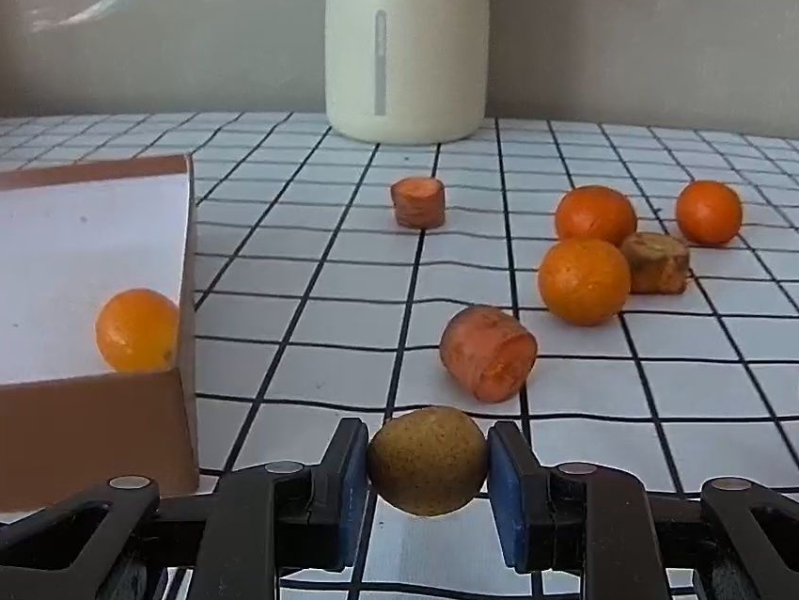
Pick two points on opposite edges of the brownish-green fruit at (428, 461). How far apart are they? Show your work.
True size ≈ 2.2 cm
Endpoints: (418, 408), (439, 515)
Apparent size = √((439 - 418)² + (515 - 408)²) = 109 px
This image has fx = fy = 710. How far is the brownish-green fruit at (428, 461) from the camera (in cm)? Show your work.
Depth = focal length × true size / apparent size = 710 × 2.2 / 109 = 14.3 cm
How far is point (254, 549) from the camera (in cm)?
7.8
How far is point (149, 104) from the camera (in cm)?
68.0
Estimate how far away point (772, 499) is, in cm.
8.7
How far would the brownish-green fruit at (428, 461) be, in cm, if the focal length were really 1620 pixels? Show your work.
Depth = focal length × true size / apparent size = 1620 × 2.2 / 109 = 32.7 cm
